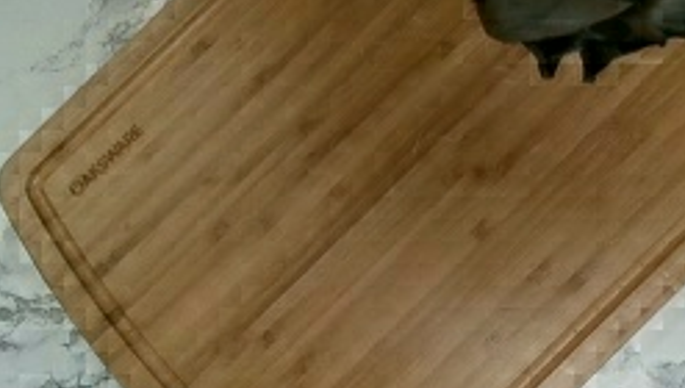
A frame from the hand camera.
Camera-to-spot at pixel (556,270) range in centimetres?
Depth: 41.2 centimeters.
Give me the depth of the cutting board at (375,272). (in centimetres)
Looks like 43.0 centimeters.
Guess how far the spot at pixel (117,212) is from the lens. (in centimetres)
46.9 centimeters, roughly.
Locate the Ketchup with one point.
I can't find the Ketchup in this picture.
